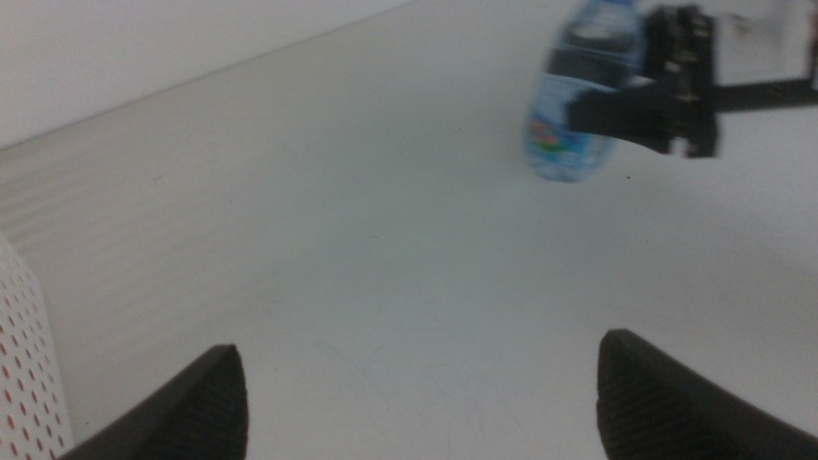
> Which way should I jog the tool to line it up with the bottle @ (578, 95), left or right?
Confirmed: right.
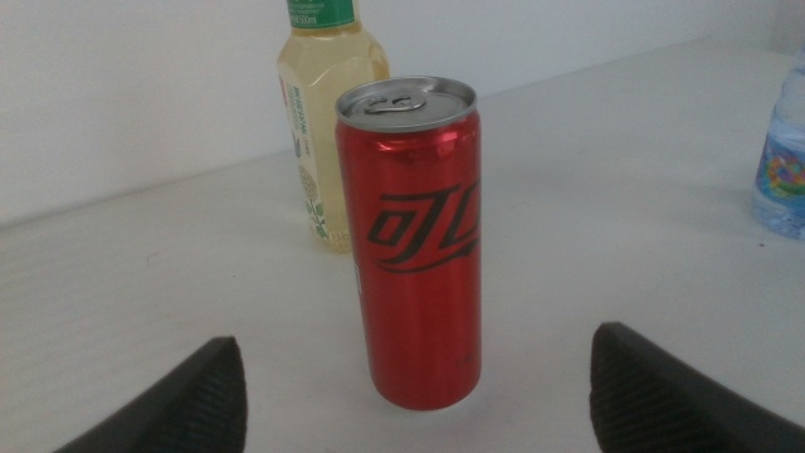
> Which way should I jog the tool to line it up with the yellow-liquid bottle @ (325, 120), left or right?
Confirmed: left.
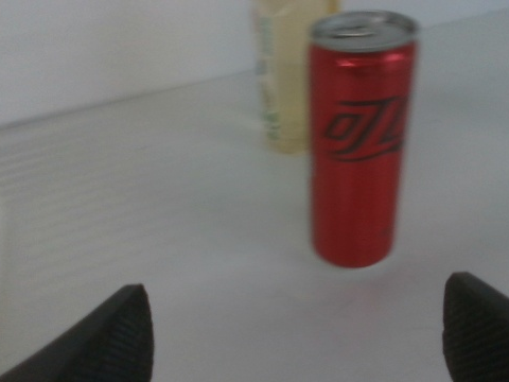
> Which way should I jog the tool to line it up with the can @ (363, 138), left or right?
Confirmed: right.
